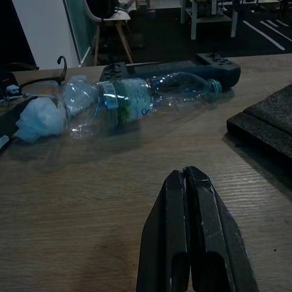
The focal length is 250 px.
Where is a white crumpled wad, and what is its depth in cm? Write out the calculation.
Location: (37, 119)
Endpoints: (16, 124), (64, 111)
Span in pixels = sqrt((64 - 16)^2 + (124 - 111)^2) = 50 px
Physical span: about 5.6 cm
Distance = focal length * physical span / span in pixels = 250 * 5.6 / 50 = 28.0 cm
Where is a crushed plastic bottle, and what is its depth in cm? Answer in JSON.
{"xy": [135, 100], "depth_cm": 28.0}
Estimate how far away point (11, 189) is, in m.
0.236
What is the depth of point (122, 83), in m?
0.280
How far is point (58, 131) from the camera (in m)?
0.289
